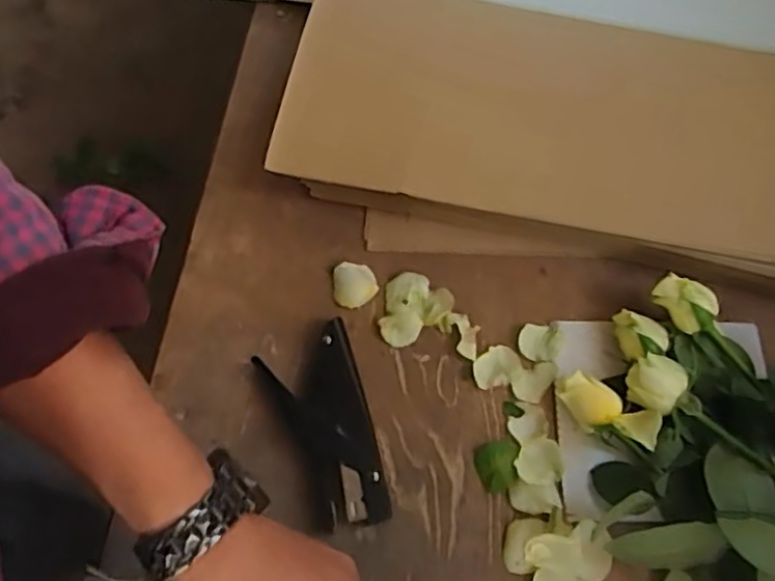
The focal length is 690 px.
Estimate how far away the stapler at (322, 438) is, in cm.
52.1
